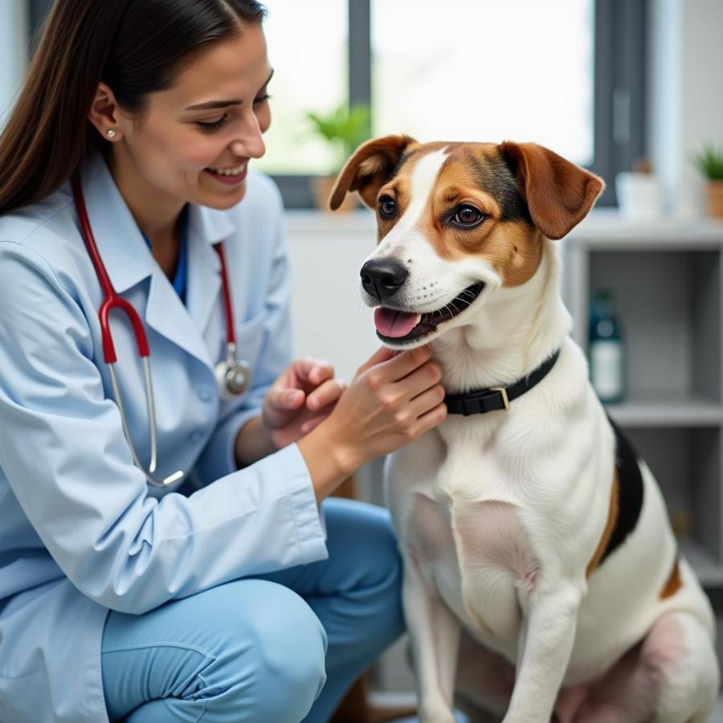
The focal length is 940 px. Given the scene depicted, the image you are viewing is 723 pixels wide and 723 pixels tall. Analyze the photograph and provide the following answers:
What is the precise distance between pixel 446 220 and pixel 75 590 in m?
0.73

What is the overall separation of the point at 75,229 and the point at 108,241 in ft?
0.16

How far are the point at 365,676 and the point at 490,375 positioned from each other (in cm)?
100

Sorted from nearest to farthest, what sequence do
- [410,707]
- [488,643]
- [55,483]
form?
[55,483] → [488,643] → [410,707]

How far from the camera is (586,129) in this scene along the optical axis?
2855mm

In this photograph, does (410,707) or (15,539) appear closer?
(15,539)

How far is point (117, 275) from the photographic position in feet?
4.47

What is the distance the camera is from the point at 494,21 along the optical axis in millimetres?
2762

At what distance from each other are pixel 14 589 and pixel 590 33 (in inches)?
89.4

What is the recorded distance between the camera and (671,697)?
4.67 feet

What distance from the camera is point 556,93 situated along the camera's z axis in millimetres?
2832

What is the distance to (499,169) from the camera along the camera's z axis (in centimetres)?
128

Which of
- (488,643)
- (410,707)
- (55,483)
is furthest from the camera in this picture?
(410,707)

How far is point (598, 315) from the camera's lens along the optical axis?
2.42 metres

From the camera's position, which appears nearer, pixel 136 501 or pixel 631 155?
pixel 136 501

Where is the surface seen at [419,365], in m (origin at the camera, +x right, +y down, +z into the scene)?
(0.08, 0.01, 1.32)

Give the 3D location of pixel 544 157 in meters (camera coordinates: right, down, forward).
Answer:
(0.24, -0.27, 1.25)

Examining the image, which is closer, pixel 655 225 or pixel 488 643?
pixel 488 643

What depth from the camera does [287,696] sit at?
1269 millimetres

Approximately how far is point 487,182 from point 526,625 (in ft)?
2.03

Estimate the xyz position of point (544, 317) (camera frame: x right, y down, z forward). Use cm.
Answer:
(25, -6, 132)

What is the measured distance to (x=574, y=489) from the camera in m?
1.27

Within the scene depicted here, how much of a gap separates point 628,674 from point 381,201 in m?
0.85
